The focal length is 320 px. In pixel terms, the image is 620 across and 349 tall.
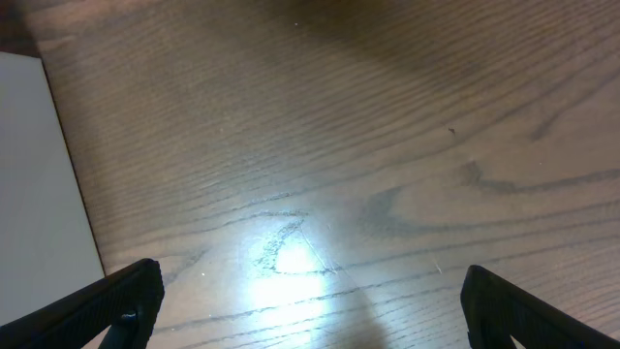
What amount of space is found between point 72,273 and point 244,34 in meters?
0.215

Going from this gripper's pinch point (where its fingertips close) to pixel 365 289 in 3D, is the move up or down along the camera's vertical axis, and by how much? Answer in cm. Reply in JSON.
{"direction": "down", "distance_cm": 5.9}

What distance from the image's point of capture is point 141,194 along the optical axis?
24.5 cm

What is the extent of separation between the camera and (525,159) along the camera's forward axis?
0.747 feet

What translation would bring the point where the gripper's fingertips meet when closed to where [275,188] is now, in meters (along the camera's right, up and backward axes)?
(-0.024, 0.023, -0.145)

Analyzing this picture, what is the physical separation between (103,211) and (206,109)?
0.393 ft

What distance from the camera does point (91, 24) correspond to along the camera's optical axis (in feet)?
0.726

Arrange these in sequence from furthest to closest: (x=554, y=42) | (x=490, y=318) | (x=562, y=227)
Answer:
(x=562, y=227) > (x=554, y=42) > (x=490, y=318)

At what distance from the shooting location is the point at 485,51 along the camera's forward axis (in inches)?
8.44

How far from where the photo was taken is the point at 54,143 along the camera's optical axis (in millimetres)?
225

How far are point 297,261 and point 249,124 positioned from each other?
0.113 m

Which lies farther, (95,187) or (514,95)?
(95,187)

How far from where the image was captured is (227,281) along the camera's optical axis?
25.7 centimetres

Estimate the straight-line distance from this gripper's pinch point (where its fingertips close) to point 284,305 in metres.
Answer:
0.181

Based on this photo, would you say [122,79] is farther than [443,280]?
No

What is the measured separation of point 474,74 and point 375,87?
69 mm

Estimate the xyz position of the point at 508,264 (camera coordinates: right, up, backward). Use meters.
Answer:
(0.157, -0.071, -0.244)

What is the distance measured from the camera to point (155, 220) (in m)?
0.249

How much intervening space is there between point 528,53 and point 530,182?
0.301 ft

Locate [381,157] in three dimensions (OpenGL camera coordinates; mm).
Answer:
(55, 12, -232)

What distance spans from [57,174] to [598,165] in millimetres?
391

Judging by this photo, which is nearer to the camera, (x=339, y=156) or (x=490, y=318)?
(x=490, y=318)

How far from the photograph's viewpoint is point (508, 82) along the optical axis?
0.218 meters

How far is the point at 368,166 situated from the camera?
23.3cm

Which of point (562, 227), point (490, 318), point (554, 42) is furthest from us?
point (562, 227)

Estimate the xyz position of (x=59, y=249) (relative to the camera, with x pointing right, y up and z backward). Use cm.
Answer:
(-17.6, -5.4, -22.2)

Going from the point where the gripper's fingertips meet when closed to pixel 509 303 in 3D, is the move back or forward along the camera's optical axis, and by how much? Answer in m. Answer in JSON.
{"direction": "back", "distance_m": 0.022}
